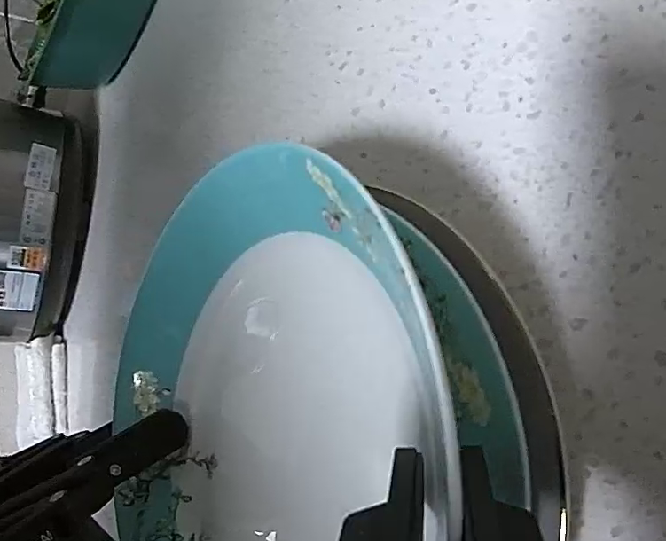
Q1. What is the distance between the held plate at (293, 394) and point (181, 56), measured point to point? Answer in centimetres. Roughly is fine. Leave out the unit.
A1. 27

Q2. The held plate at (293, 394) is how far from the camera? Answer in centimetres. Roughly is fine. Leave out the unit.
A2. 17

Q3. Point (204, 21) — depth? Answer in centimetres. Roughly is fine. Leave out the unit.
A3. 33

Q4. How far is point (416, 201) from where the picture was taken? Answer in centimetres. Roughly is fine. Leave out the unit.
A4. 17

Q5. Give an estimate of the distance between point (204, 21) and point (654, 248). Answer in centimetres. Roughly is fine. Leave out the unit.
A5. 31

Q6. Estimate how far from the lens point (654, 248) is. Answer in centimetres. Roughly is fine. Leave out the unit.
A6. 11

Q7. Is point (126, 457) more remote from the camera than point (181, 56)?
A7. no

